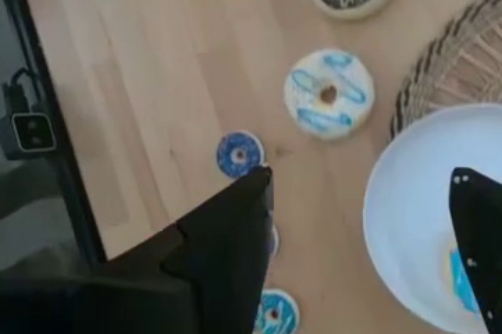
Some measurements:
From the middle of the image, which direction, right or left, should a sideways sweep go so that it reaches the border having never met the donut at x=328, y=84?
[a] left [b] right
a
From the viewpoint of someone looking back toward the camera, is the donut on their left or right?
[a] left [b] right
a
